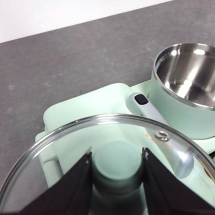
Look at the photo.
Find the difference in distance from the camera, pixel x=186, y=73 versus pixel x=49, y=146. Report lengths in metres. Leave out the unit.
Answer:
0.243
Find the difference in distance from the camera, pixel x=113, y=96 versus pixel x=116, y=183. Report lengths in metres. Leave out the unit.
Answer:
0.269
Find the difference in distance from the camera, pixel x=28, y=73 versus pixel x=154, y=122. Report lengths in metres. Leave out the unit.
Answer:
0.357
What is the depth value of pixel x=212, y=100, in metres? Leave out the unit.
Answer:
0.397
Distance of pixel x=212, y=100 relative to pixel x=116, y=183, in metres? Leave out the unit.
Answer:
0.368
